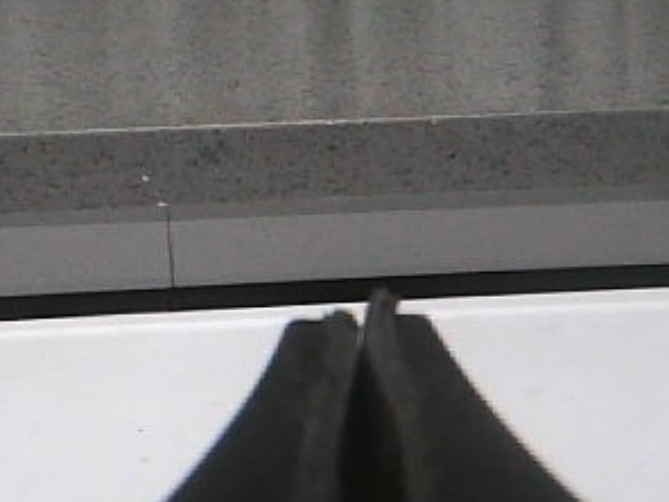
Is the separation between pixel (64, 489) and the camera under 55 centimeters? yes
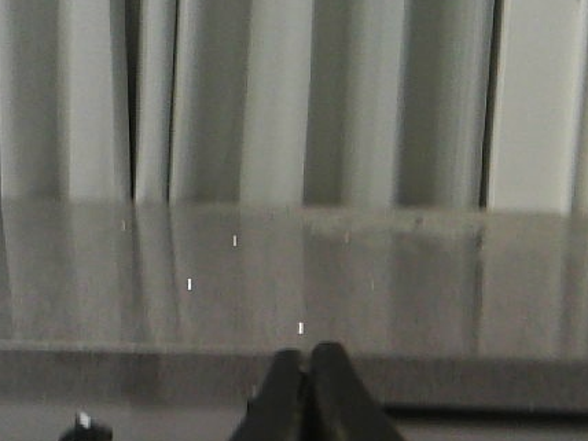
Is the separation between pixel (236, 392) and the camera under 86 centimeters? yes
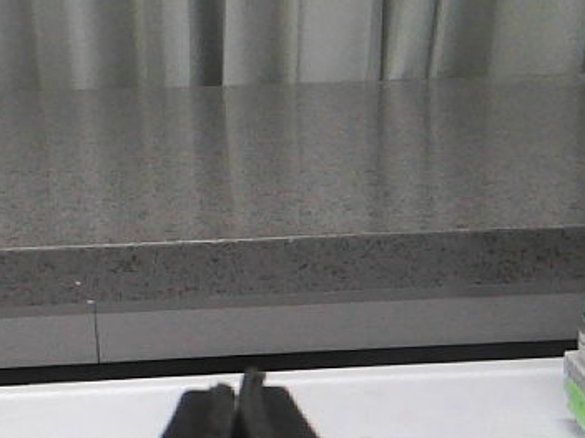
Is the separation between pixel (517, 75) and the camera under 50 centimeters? no
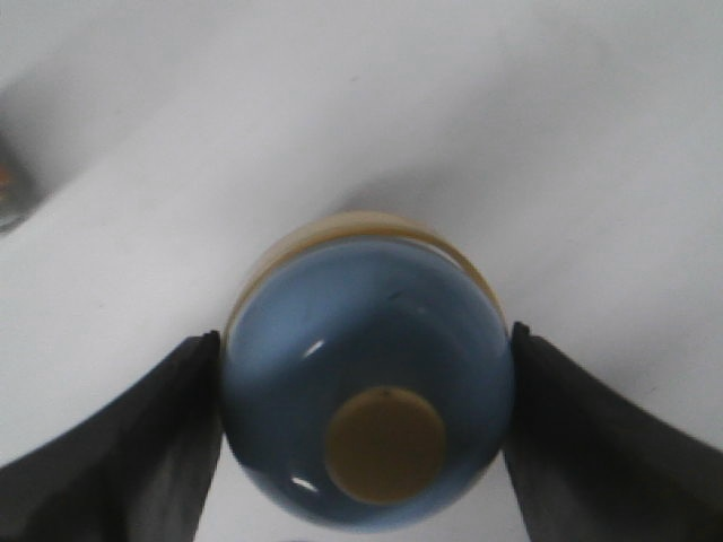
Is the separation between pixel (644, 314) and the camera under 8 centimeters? no
